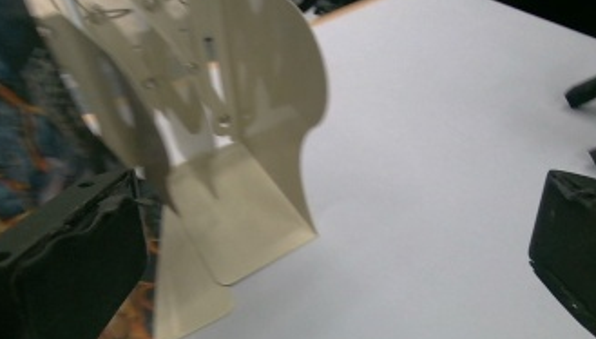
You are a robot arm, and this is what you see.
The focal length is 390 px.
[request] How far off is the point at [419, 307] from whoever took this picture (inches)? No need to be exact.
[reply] around 11 in
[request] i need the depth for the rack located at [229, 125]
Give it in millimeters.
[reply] around 371 mm
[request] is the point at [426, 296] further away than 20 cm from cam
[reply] yep
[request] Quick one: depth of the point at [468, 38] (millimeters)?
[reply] around 531 mm
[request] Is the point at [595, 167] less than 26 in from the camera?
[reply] yep
